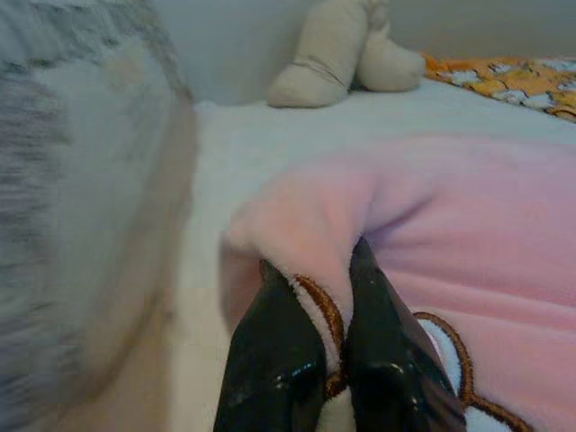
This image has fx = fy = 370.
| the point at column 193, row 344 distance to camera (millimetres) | 380 |
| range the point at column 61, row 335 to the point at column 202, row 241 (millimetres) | 294 |
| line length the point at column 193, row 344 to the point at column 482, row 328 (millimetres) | 340 |
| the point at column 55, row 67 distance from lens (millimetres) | 344 |
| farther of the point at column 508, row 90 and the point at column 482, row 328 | point at column 508, row 90 |
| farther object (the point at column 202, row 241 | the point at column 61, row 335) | point at column 202, row 241 |
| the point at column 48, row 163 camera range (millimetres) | 290 |
